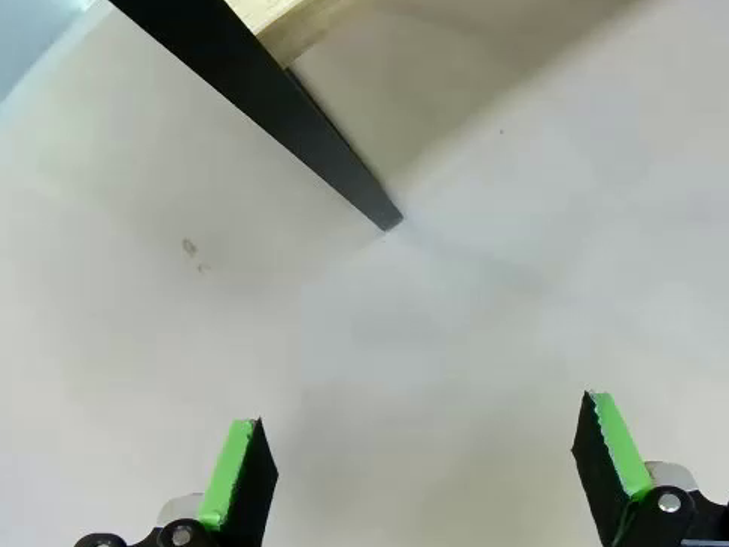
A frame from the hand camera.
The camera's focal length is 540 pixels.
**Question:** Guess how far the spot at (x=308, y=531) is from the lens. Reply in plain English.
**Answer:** It's roughly 23.5 cm from the lens.

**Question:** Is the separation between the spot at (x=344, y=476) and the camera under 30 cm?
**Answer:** yep

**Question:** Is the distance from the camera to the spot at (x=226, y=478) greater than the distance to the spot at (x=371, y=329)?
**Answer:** nope

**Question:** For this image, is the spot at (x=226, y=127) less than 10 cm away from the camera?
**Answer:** nope

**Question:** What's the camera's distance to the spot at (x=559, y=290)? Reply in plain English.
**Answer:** The spot at (x=559, y=290) sits about 22.5 cm away.

